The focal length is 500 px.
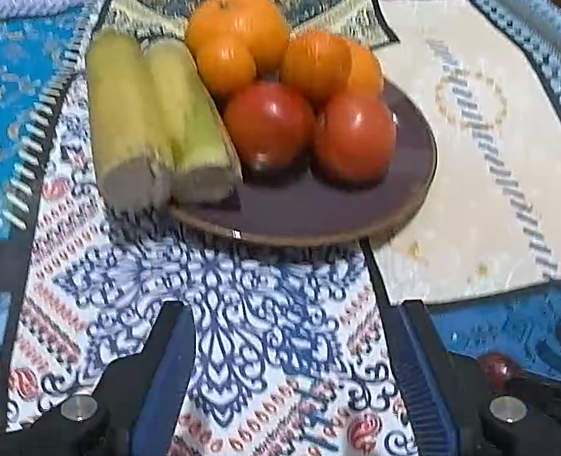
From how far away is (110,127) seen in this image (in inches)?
7.74

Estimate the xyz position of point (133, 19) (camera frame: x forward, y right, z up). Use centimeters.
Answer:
(36.3, -12.0, 16.6)

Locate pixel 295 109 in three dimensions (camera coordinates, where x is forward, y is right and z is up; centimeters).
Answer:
(24.4, 0.7, 5.9)

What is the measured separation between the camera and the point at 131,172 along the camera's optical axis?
192mm

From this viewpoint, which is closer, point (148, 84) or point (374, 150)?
point (148, 84)

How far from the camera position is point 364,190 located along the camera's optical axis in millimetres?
268

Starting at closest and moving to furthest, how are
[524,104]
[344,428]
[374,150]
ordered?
[344,428] → [374,150] → [524,104]

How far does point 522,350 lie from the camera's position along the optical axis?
0.726ft

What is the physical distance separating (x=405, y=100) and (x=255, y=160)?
0.432ft

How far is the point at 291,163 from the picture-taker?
253mm

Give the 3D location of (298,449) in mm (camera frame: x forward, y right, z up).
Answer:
(177, 6, -85)

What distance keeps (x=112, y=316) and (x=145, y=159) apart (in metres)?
0.069

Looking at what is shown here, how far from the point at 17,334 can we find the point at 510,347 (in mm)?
231

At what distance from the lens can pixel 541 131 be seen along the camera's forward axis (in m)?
0.307

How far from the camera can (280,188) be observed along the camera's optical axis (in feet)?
0.865

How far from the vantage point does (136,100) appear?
0.210 meters

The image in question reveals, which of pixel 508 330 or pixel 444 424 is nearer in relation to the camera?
pixel 444 424

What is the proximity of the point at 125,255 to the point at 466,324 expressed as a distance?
16.8 cm

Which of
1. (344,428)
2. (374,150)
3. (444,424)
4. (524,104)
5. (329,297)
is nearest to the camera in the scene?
(444,424)

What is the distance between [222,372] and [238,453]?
0.035 meters

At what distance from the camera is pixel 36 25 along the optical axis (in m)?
0.374

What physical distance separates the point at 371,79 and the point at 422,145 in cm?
5.0

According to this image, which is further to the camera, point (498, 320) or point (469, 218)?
point (469, 218)
